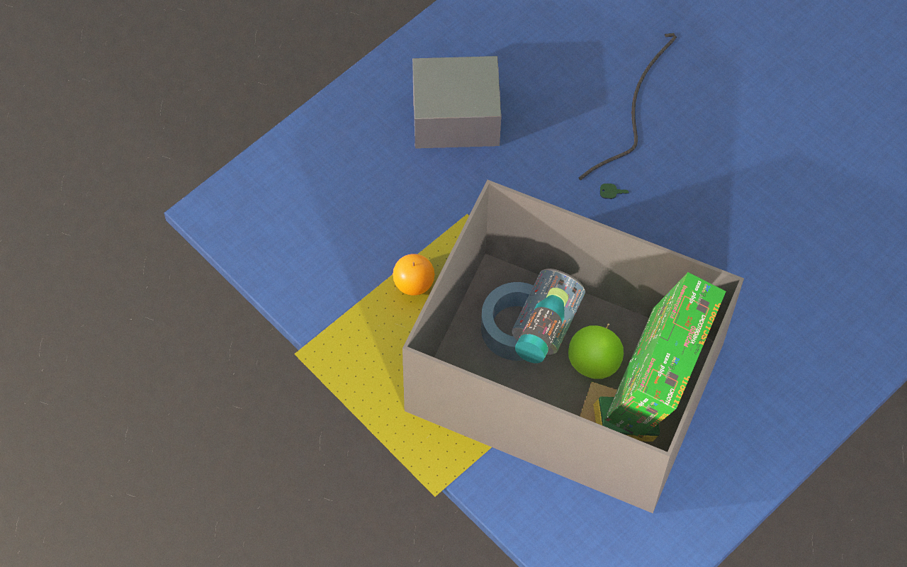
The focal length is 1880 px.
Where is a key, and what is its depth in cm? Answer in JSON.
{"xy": [611, 191], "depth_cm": 300.8}
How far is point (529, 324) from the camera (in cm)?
270.4
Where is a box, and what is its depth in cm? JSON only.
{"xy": [665, 356], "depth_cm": 259.7}
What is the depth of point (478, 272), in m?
2.936
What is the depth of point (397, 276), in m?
2.883
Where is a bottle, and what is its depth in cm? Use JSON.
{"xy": [542, 327], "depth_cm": 269.4}
